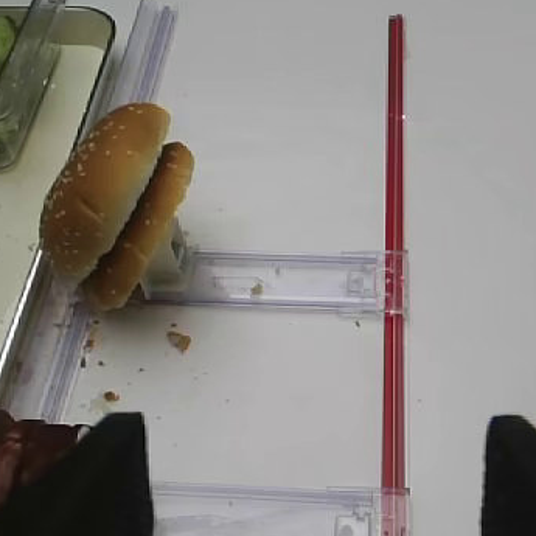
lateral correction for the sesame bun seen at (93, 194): Left
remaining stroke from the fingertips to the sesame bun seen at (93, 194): 210 millimeters
